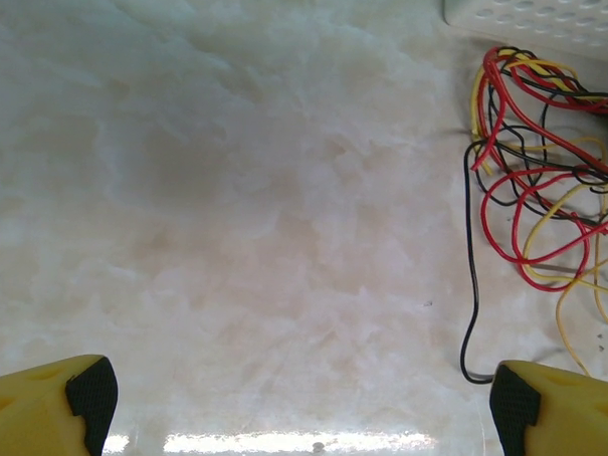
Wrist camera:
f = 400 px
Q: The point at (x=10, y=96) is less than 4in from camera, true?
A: no
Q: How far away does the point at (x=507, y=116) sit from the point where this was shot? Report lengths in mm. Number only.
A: 264
